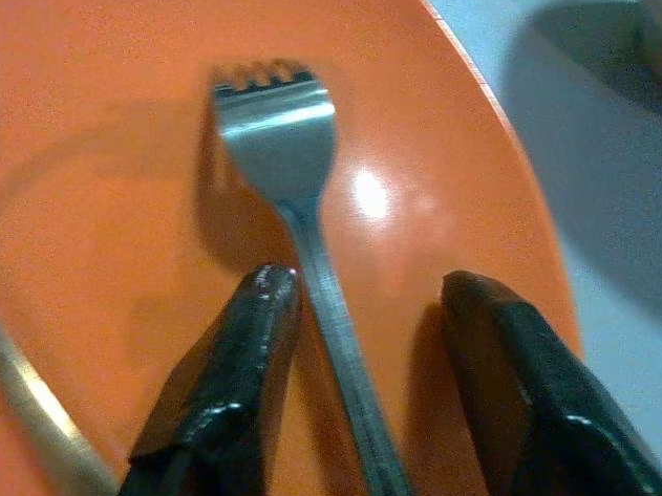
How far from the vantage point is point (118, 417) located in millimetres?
85

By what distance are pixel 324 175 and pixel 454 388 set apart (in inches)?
2.39

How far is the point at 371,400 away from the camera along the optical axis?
3.25 inches

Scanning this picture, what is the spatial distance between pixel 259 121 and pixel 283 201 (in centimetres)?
2.1

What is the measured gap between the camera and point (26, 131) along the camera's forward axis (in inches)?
4.22

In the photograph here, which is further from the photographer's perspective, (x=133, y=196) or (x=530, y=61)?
(x=530, y=61)

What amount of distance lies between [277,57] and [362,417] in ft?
0.342

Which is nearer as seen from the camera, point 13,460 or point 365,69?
point 13,460

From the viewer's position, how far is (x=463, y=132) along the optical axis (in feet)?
0.391

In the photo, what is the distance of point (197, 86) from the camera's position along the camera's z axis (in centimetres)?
12.2

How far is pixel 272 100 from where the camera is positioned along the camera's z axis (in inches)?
4.23

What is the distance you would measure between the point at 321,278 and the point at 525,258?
0.053 metres

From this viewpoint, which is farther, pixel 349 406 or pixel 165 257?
pixel 165 257

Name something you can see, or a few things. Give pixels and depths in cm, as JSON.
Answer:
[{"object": "fork", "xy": [296, 186], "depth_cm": 10.5}]

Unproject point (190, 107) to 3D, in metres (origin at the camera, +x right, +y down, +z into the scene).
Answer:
(-0.040, -0.040, 0.120)

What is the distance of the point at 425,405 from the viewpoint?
0.311ft

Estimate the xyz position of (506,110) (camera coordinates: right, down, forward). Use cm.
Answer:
(5.5, -4.3, 13.0)

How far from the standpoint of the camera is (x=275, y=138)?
4.11 inches
